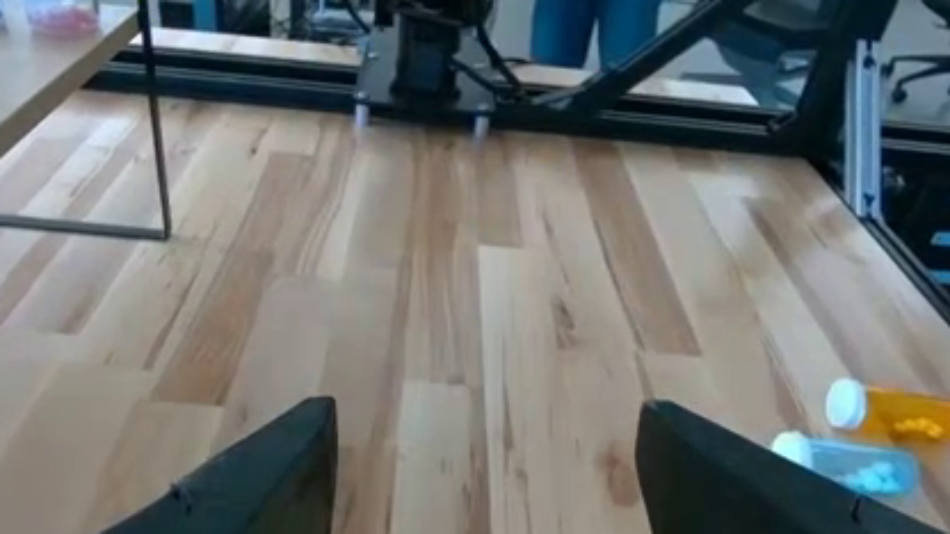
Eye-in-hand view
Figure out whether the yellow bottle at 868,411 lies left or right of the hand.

From what I can see, right.

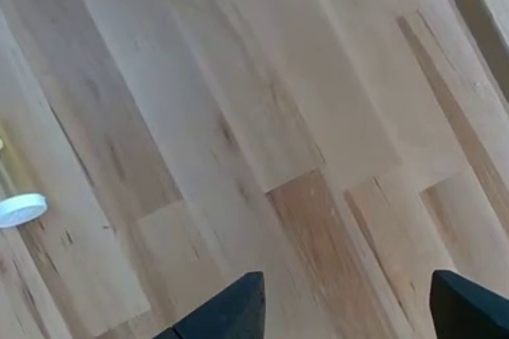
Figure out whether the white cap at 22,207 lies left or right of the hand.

From what I can see, left.

